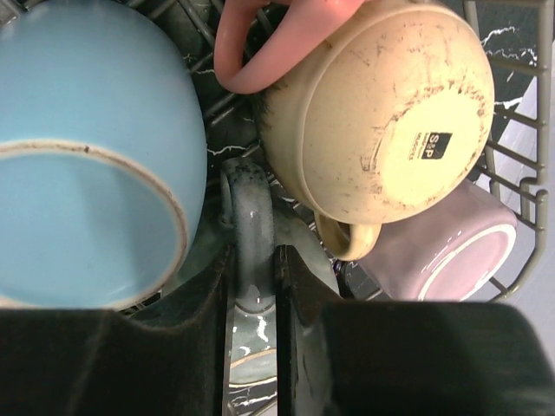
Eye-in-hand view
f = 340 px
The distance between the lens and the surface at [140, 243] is 9 cm.
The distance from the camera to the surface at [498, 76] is 25 cm.
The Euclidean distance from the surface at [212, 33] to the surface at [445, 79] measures 11 cm.
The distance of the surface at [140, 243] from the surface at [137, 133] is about 3 cm.
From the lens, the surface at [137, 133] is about 8 cm away.
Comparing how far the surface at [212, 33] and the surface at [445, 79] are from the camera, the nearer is the surface at [445, 79].
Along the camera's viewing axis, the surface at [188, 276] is 15 cm out.
